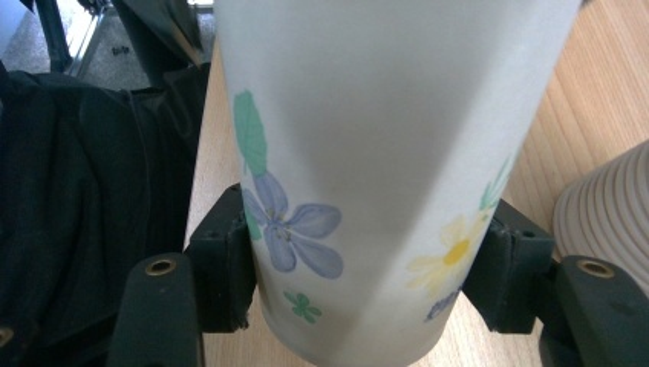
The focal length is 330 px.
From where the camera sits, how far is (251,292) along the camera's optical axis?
0.083 m

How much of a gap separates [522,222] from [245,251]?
0.066m

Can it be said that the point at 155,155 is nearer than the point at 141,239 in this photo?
No

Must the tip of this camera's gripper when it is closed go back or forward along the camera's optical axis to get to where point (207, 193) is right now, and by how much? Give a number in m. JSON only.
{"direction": "forward", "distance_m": 0.074}

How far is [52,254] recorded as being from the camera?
20.4 centimetres

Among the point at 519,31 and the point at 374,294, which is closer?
the point at 519,31

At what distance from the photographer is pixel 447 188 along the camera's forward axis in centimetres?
5.3

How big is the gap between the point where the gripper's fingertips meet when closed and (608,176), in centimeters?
12.2

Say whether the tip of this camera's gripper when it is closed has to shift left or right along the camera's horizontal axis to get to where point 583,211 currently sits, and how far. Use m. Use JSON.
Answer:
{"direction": "right", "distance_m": 0.113}

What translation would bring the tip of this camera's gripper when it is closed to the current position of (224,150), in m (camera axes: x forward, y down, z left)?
(0.085, -0.028, 0.068)

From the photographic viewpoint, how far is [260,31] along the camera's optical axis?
4.4 centimetres

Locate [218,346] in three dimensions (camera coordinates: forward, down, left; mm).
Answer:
(154, 76, 49)

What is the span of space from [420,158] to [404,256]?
0.068 feet

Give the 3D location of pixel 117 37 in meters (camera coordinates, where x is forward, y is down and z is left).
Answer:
(1.202, -0.537, 0.751)

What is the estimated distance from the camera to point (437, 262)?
64 millimetres

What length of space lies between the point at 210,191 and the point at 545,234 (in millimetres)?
160

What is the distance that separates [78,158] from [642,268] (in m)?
0.326

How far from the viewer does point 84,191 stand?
230mm

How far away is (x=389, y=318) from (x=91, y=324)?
0.217m

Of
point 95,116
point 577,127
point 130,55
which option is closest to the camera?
point 577,127

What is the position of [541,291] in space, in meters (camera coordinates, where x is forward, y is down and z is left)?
(0.072, 0.023, -0.047)

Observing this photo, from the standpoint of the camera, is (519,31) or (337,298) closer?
(519,31)

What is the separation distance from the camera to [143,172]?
257mm

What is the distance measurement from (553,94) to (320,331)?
0.716 ft

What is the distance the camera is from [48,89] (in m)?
0.269

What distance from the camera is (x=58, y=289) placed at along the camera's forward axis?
0.667ft

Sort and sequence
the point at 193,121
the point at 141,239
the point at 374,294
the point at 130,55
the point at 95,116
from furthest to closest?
the point at 130,55, the point at 193,121, the point at 95,116, the point at 141,239, the point at 374,294
